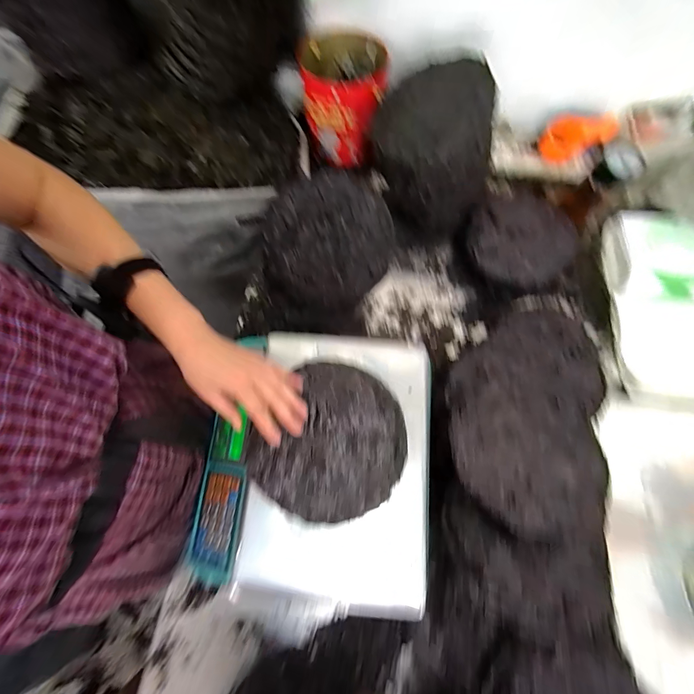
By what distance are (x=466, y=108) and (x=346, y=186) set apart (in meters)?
0.233

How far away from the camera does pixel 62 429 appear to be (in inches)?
9.33

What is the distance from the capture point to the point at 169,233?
0.577m

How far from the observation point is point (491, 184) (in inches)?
30.67

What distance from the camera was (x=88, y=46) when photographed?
1.977 feet

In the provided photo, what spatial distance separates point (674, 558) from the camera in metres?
0.583

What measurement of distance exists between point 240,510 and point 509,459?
36.4cm

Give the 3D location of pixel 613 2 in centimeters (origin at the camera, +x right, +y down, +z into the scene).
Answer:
(51.0, -65.9, 62.1)

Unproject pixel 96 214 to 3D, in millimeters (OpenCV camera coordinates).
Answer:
(-258, -137, 336)

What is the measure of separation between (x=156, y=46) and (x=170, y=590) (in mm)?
952

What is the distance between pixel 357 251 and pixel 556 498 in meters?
0.436

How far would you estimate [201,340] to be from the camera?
36.3 cm

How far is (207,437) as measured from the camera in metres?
0.479

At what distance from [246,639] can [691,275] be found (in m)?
1.051

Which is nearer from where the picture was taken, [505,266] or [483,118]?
[483,118]

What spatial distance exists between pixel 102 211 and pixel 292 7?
53.7 cm

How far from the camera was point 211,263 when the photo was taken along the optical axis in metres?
0.635

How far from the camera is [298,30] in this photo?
0.610 meters

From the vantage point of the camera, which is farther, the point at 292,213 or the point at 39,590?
the point at 292,213

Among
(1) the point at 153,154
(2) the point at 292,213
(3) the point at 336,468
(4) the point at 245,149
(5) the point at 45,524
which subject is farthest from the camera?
(4) the point at 245,149

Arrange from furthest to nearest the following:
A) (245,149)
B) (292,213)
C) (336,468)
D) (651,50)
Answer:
(651,50) → (245,149) → (292,213) → (336,468)

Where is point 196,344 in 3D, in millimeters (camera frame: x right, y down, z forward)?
(-166, -2, 361)

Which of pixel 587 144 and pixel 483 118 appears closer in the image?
pixel 483 118
